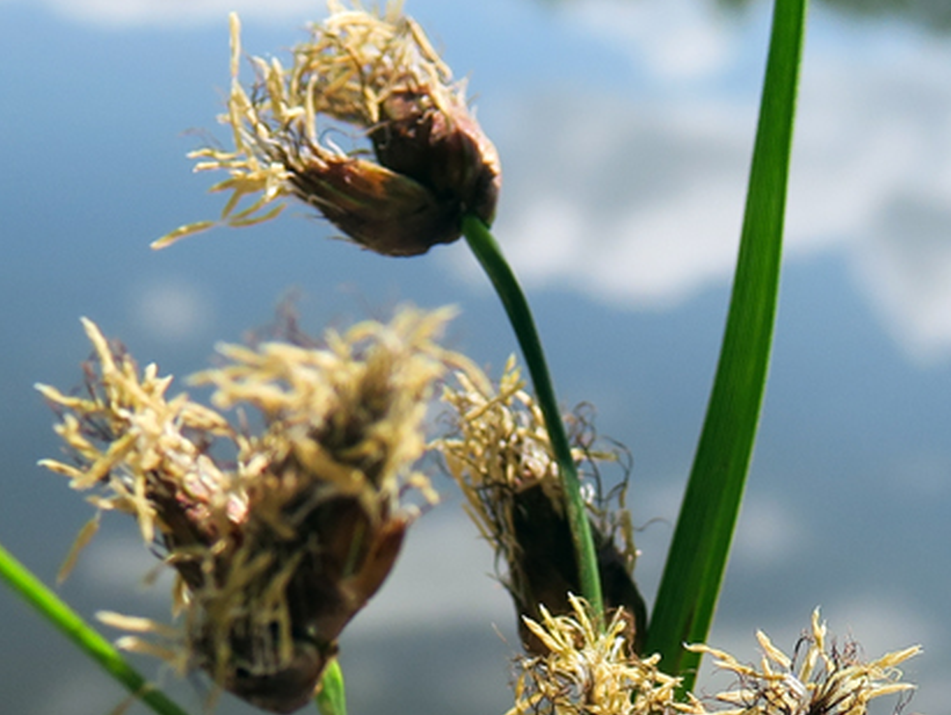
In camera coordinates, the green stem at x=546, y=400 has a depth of 97 mm.
